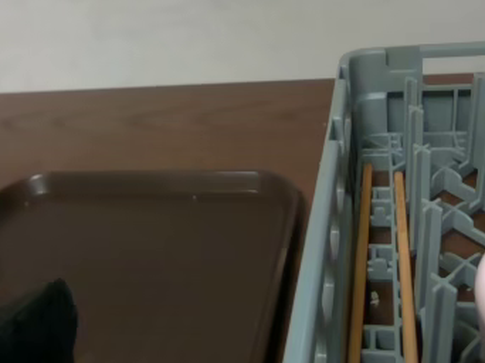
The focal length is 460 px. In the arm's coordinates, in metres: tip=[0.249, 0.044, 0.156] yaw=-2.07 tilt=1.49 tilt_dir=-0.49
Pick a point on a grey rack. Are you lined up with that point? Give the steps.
Grey rack: at (420, 128)
Going straight down, the gripper lands: below the picture
Offset right in the picture ~ 0.094 m
Offset up in the picture ~ 0.280 m
Picture right, in the arm's axes = (cos(yaw), sin(yaw)) = (cos(-2.07), sin(-2.07)) = (-0.479, -0.878)
Picture up, in the arm's axes = (-sin(yaw), cos(yaw)) = (0.878, -0.479)
Move = offset right * picture right + offset up * picture up = 0.094 * (-0.479, -0.878) + 0.280 * (0.878, -0.479) = (0.201, -0.217) m
Goal = tip + move = (0.249, 0.044) + (0.201, -0.217) = (0.450, -0.173) m
Distance to move = sqrt(0.201**2 + (-0.217)**2) = 0.296 m
Lined up (within 0.02 m)? 0.296 >= 0.02, so no
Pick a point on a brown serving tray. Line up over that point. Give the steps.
Brown serving tray: at (168, 244)
Going straight down, the gripper lands: below the picture
Offset right in the picture ~ -0.121 m
Offset up in the picture ~ 0.219 m
Picture right, in the arm's axes = (cos(yaw), sin(yaw)) = (cos(-2.07), sin(-2.07)) = (-0.479, -0.878)
Picture up, in the arm's axes = (-sin(yaw), cos(yaw)) = (0.878, -0.479)
Move = offset right * picture right + offset up * picture up = -0.121 * (-0.479, -0.878) + 0.219 * (0.878, -0.479) = (0.250, 0.001) m
Goal = tip + move = (0.249, 0.044) + (0.250, 0.001) = (0.499, 0.045) m
Distance to move = sqrt(0.250**2 + 0.001**2) = 0.250 m
Lined up before moving (within 0.02 m)? 0.250 >= 0.02, so no
